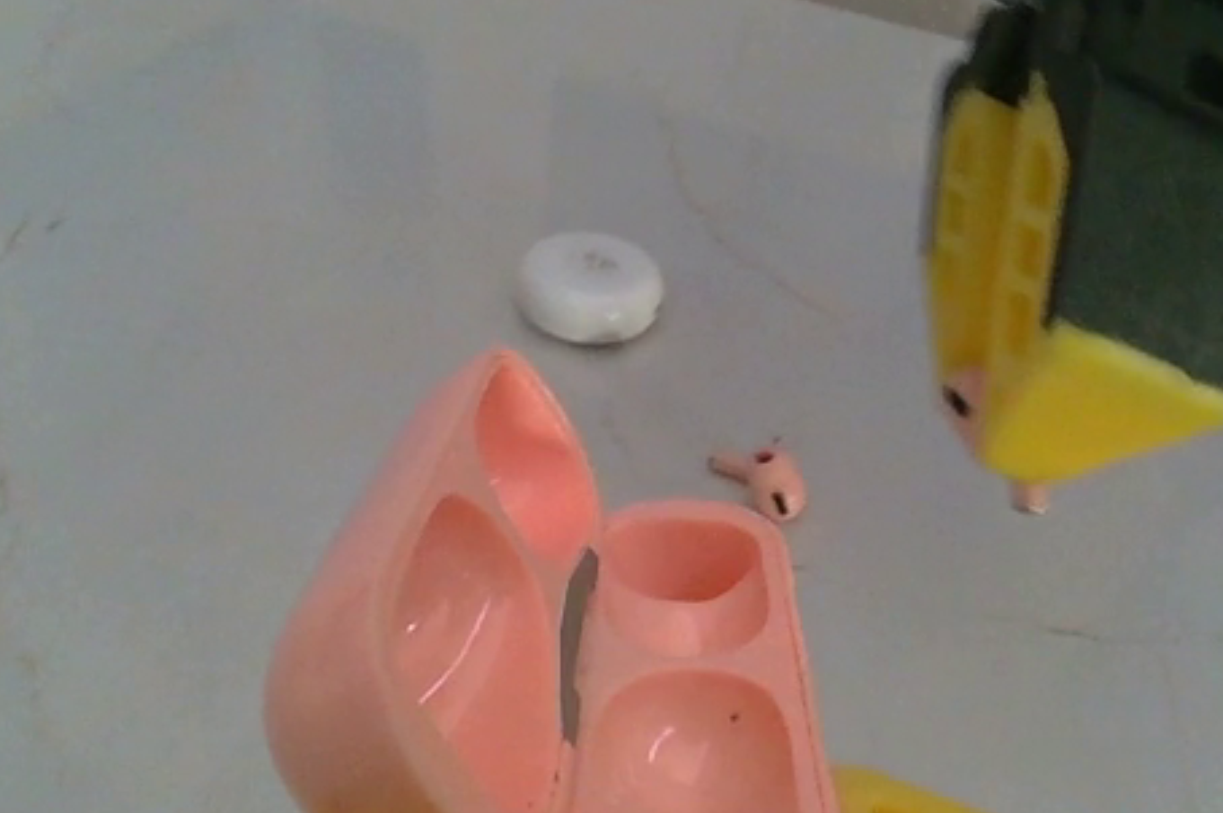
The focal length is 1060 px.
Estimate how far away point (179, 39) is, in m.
0.49
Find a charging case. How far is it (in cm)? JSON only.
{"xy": [669, 800], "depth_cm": 7.6}
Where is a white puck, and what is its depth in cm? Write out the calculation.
Location: (588, 286)
Opposite edges: (515, 289), (664, 289)
Size in the image = 664 - 515 = 149 px
Physical size ≈ 4.9 cm
Depth = focal length × physical size / size in the image = 1060 × 4.9 / 149 = 34.9 cm
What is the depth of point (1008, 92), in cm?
18.7
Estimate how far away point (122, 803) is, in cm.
21.9
